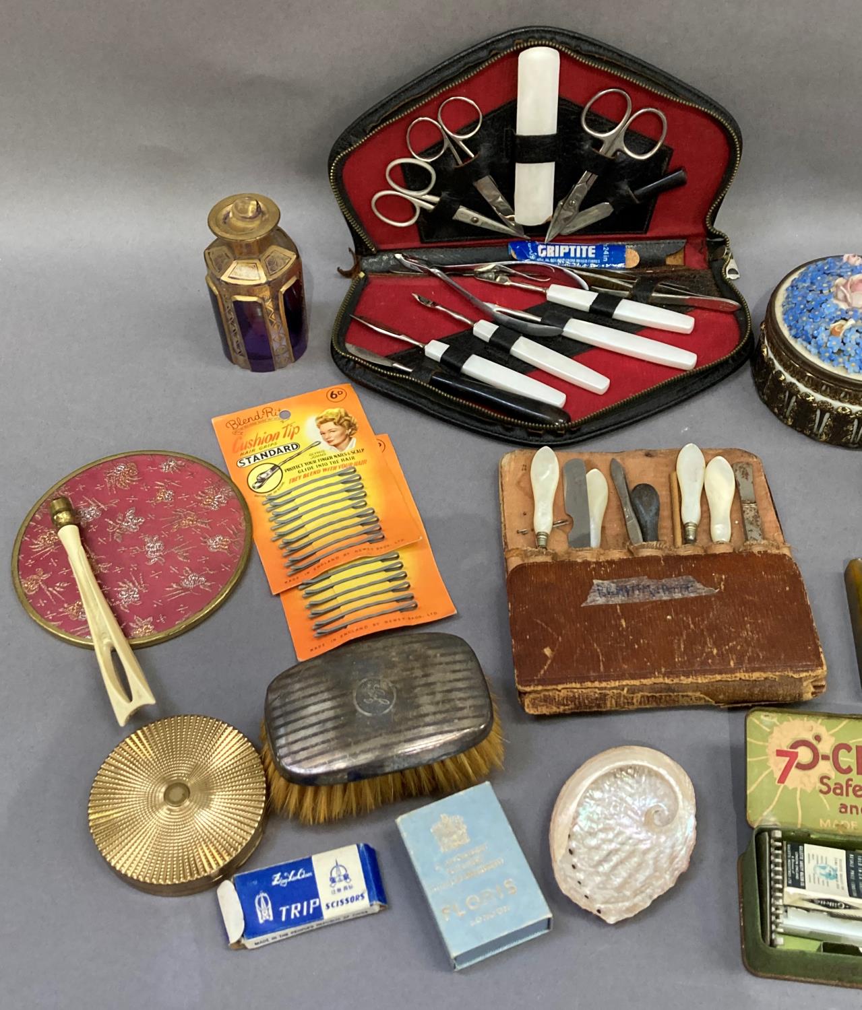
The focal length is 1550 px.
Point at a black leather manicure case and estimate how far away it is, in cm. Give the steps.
Position in the image: (447, 240)
Opposite edges: (354, 246), (714, 215)
Size in pixels = sqrt((714 - 354)^2 + (246 - 215)^2) = 361 px
Real size ≈ 17.6 cm
Depth = focal length * real size / size in pixels = 1550 * 17.6 / 361 = 75.6 cm
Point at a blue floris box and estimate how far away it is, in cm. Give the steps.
Position in the image: (475, 876)
Opposite edges: (441, 801), (505, 949)
Size in pixels = sqrt((505 - 441)^2 + (949 - 801)^2) = 161 px
Real size ≈ 6.2 cm
Depth = focal length * real size / size in pixels = 1550 * 6.2 / 161 = 59.7 cm
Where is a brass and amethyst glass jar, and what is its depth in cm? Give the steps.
Position in the image: (256, 284)
Opposite edges: (240, 195), (272, 371)
Size in pixels = sqrt((272 - 240)^2 + (371 - 195)^2) = 179 px
Real size ≈ 8.4 cm
Depth = focal length * real size / size in pixels = 1550 * 8.4 / 179 = 72.7 cm
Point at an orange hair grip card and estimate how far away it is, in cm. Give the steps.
Position in the image: (368, 589)
Opposite edges: (297, 652), (426, 541)
Size in pixels = sqrt((426 - 297)^2 + (652 - 541)^2) = 170 px
Real size ≈ 7.6 cm
Depth = focal length * real size / size in pixels = 1550 * 7.6 / 170 = 69.3 cm
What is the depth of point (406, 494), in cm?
72.6
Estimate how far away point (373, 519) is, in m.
0.710
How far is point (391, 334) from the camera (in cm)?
76.0
